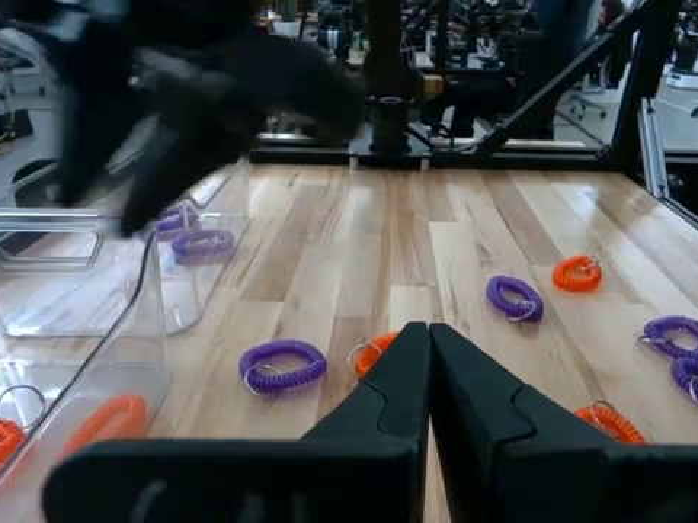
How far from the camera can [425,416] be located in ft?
0.212

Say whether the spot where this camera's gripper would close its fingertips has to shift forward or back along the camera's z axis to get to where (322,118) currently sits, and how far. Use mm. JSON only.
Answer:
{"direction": "forward", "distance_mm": 81}

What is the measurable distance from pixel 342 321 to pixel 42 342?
0.212m

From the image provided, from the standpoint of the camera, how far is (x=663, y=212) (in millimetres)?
548

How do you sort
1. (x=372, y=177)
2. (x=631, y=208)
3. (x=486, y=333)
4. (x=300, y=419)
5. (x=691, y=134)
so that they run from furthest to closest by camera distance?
(x=691, y=134) > (x=372, y=177) > (x=631, y=208) > (x=486, y=333) > (x=300, y=419)

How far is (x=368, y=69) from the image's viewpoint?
0.619 m

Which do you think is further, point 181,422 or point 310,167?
point 310,167

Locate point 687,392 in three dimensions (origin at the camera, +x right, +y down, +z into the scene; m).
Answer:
(0.219, 0.085, 0.283)

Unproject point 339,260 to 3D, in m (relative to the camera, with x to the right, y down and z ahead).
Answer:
(-0.008, -0.001, 0.453)

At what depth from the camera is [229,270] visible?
1.443 ft

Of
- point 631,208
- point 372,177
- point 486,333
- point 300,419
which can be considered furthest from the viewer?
point 372,177

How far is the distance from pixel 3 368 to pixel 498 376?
360 millimetres

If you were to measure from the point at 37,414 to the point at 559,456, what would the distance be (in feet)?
1.071

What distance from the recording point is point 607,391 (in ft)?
0.942

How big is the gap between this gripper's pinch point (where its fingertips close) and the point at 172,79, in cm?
15.3

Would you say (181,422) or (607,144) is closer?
(181,422)

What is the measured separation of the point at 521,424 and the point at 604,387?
10.97 inches

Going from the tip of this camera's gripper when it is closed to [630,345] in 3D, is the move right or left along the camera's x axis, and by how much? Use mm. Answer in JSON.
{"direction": "right", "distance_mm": 188}

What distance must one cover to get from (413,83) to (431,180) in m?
0.131

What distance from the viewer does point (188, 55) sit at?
0.617 feet

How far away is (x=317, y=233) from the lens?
0.506 metres

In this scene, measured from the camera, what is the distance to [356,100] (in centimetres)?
20.3

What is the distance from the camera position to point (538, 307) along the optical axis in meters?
0.364

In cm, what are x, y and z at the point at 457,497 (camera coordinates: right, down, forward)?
(1.9, 4.0, 7.8)

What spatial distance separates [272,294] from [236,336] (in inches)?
2.37

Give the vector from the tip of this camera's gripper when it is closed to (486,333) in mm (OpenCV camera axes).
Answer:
(84, 34, 239)
